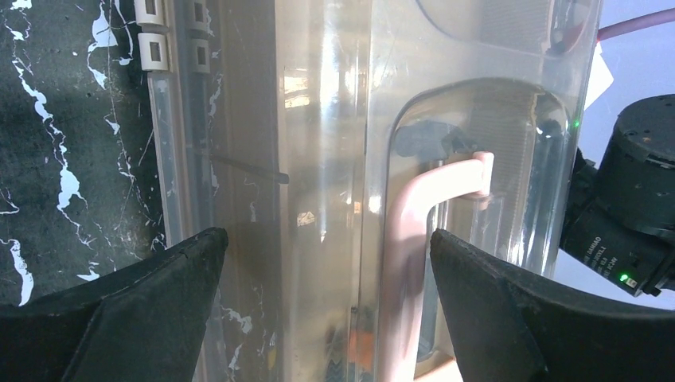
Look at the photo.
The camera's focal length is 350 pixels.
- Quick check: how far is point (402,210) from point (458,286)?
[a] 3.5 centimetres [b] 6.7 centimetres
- [a]
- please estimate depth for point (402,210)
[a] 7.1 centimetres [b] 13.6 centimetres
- [b]
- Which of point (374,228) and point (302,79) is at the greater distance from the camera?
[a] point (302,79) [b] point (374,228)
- [b]
